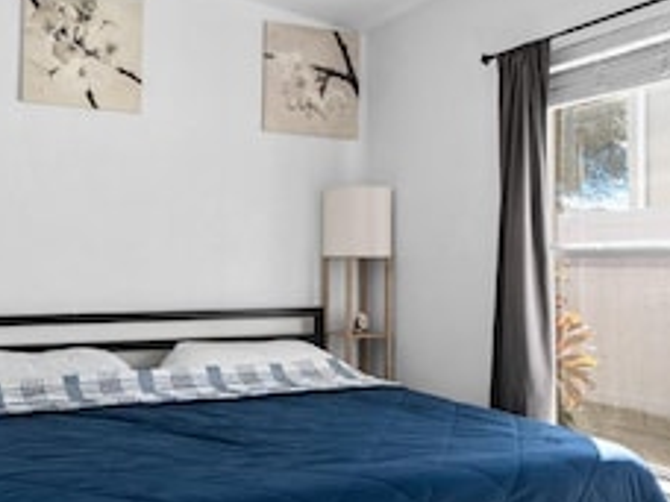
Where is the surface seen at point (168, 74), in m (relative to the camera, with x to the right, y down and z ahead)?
(-0.91, -0.94, 4.06)

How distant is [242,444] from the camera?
246 cm

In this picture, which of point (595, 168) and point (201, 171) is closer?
point (595, 168)

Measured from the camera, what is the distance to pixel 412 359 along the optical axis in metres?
4.27

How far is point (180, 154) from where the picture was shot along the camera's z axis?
408 cm

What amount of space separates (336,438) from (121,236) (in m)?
1.87

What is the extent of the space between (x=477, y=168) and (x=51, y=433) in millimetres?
2329

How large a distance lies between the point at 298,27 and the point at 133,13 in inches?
38.4

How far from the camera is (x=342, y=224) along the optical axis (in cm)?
427

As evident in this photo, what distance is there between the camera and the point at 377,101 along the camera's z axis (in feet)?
15.0

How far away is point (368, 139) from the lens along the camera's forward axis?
4652 millimetres

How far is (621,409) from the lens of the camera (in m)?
3.32

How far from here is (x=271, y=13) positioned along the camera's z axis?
4.40 meters

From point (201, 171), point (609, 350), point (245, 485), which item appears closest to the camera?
point (245, 485)

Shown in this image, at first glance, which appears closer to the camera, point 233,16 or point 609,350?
point 609,350

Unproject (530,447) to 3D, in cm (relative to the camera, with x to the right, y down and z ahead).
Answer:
(55, 58, 243)

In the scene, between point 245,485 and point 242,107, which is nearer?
point 245,485

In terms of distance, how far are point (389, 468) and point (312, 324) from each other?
230 cm

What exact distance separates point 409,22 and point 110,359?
2.41 meters

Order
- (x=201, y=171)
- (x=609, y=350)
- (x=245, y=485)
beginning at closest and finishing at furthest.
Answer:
(x=245, y=485) → (x=609, y=350) → (x=201, y=171)

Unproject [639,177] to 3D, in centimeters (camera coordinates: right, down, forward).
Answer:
(113, -28, 322)

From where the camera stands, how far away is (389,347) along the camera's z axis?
435 centimetres

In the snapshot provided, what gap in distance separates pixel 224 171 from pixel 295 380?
1.28 metres
